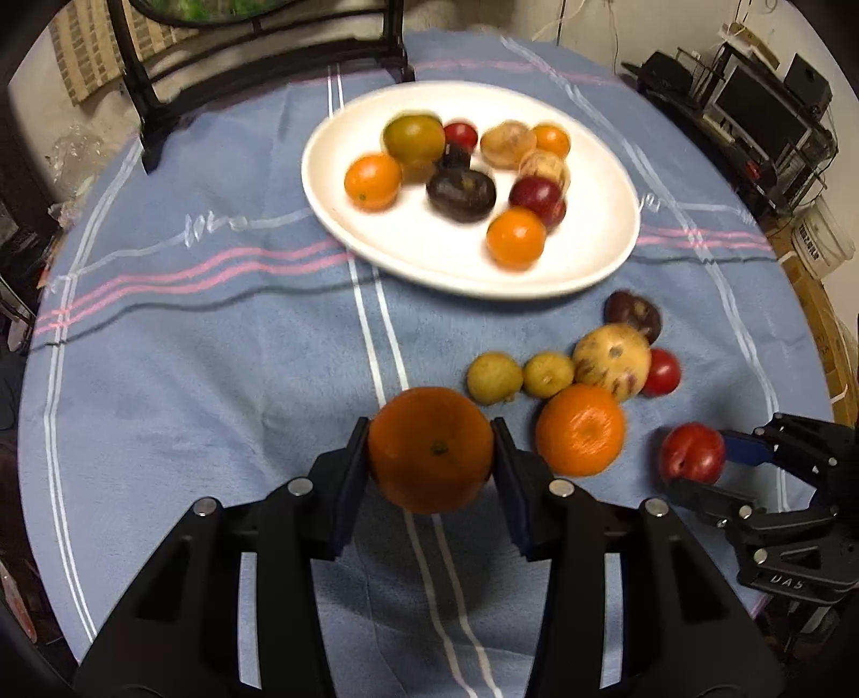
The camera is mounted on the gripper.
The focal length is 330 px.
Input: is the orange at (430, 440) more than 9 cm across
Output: No
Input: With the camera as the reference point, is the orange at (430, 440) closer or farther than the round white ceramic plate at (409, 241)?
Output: Closer
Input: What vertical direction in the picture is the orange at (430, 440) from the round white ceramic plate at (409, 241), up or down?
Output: Down
